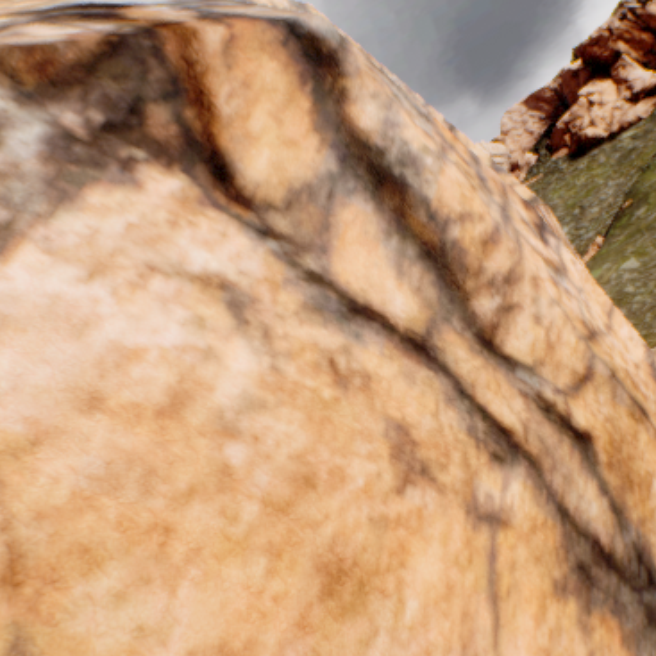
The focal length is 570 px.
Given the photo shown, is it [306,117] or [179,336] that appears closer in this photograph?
[179,336]

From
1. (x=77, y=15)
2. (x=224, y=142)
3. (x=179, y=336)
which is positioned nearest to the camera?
(x=179, y=336)

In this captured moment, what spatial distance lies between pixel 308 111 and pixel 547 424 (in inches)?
131

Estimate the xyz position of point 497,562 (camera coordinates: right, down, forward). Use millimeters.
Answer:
(1219, 1677, 3802)

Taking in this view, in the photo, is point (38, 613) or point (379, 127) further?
point (379, 127)

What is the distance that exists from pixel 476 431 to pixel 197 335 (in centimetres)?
221

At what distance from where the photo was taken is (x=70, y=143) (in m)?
3.84

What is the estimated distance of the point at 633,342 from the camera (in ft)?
24.6

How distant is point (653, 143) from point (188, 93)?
205 ft

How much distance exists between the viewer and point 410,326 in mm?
4638

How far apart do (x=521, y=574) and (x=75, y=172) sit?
3963 mm

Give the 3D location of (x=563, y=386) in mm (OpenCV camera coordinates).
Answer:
(2340, 590, 5446)

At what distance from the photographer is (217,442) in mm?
3042

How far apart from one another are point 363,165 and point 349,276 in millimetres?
1091

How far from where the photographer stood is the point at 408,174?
5.34 meters

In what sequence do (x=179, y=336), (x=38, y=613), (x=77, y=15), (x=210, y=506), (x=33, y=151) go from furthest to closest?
(x=77, y=15), (x=33, y=151), (x=179, y=336), (x=210, y=506), (x=38, y=613)

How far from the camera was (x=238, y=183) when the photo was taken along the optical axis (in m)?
4.45

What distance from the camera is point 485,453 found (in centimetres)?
418

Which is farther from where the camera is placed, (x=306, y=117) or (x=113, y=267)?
(x=306, y=117)

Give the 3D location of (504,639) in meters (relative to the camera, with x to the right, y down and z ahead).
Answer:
(1.22, 2.13, 3.56)

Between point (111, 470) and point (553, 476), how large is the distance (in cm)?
353

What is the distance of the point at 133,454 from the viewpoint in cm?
276

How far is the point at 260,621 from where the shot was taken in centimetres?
269
